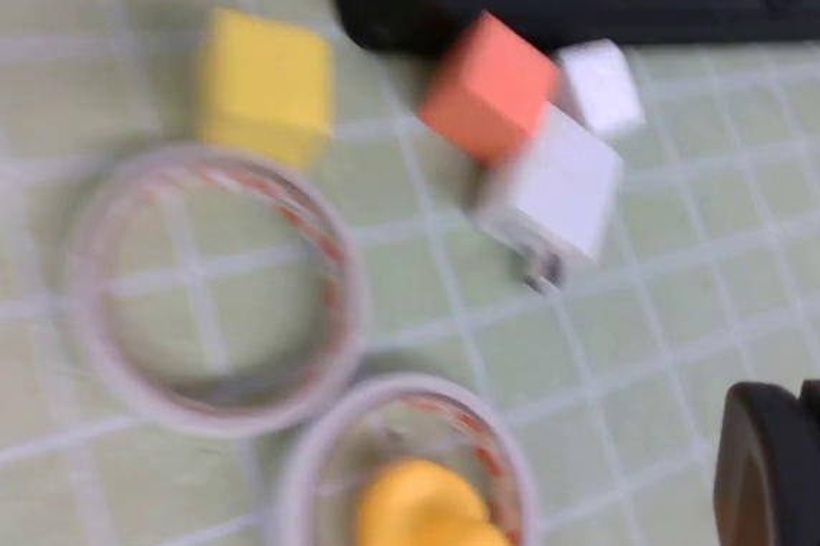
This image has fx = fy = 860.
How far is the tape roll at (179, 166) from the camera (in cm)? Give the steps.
True size ~ 9.7 cm
Opposite edges: (69, 266), (368, 319)
Size in pixels = sqrt((368 - 69)**2 + (319 - 266)**2) = 304 px
Distance = focal length * true size / size in pixels = 860 * 9.7 / 304 = 27.4 cm
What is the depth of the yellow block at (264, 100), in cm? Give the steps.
True size ~ 4.3 cm
Opposite edges: (252, 149), (284, 25)
Size in pixels = sqrt((284 - 252)**2 + (149 - 25)**2) = 128 px
Distance = focal length * true size / size in pixels = 860 * 4.3 / 128 = 28.9 cm
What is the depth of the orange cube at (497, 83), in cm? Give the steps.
True size ~ 5.0 cm
Opposite edges: (453, 144), (528, 43)
Size in pixels = sqrt((528 - 453)**2 + (144 - 43)**2) = 126 px
Distance = focal length * true size / size in pixels = 860 * 5.0 / 126 = 34.1 cm
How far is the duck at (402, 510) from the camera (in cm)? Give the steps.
True size ~ 4.4 cm
Opposite edges: (357, 510), (486, 510)
Size in pixels = 486 - 357 = 129 px
Distance = focal length * true size / size in pixels = 860 * 4.4 / 129 = 29.3 cm
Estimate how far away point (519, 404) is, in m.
0.340
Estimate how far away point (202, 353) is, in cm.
28.8
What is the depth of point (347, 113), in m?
0.340
